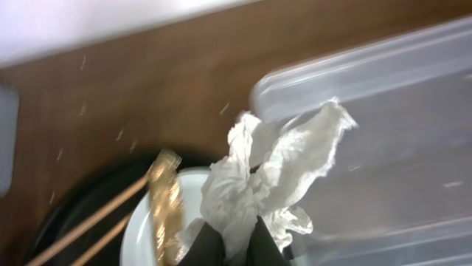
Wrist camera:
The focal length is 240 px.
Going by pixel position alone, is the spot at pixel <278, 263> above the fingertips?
No
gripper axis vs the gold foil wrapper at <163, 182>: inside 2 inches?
No
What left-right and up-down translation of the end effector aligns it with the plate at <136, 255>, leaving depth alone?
Left 4.6 inches / down 7.0 inches
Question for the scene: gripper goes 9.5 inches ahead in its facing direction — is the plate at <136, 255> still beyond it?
No
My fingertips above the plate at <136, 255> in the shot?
Yes
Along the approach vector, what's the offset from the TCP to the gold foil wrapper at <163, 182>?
6.3 inches
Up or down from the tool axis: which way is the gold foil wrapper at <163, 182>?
Down
